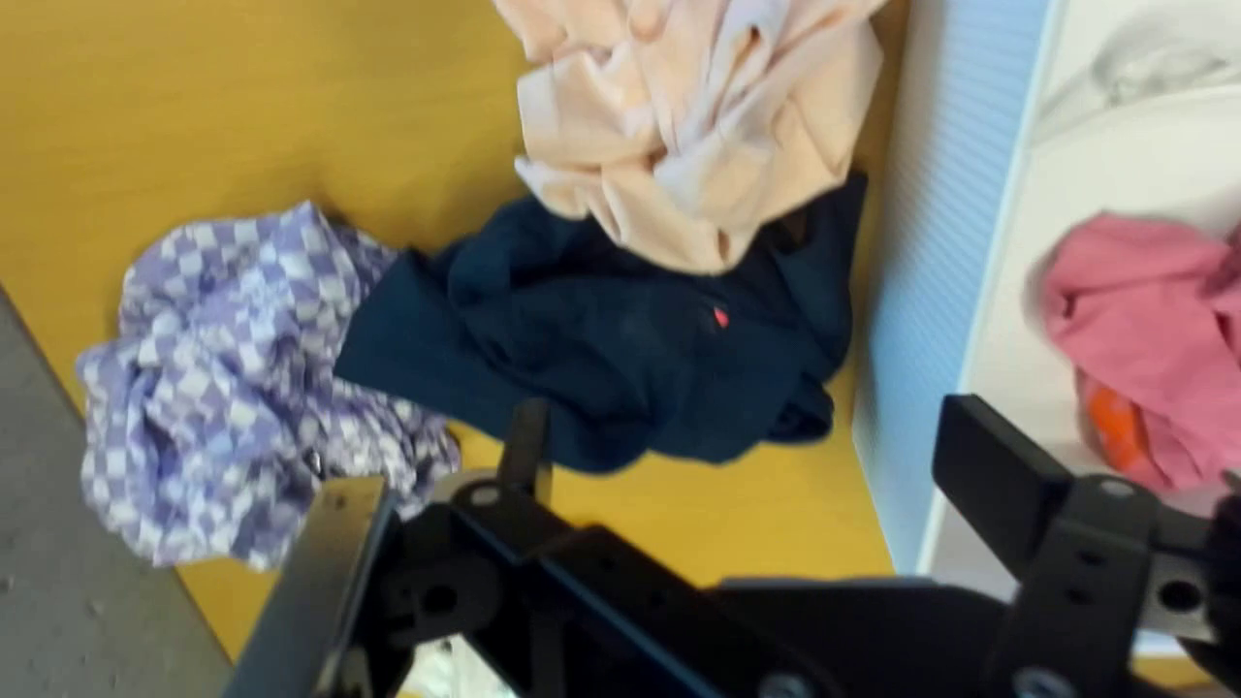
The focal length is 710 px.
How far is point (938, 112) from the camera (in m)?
0.307
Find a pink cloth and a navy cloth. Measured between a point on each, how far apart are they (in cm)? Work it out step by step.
Pink cloth: at (1139, 282), depth ≈ 39.5 cm
Navy cloth: at (679, 364), depth ≈ 37.5 cm
Gap in the image plane ≈ 26.1 cm
Depth gap = 39.5 − 37.5 = 2.0 cm
Straight-line distance = √(gap in the image plane² + depth gap²) = √(26.1² + 2.0²) = 26.2 cm
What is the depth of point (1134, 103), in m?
0.370
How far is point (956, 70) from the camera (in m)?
0.288
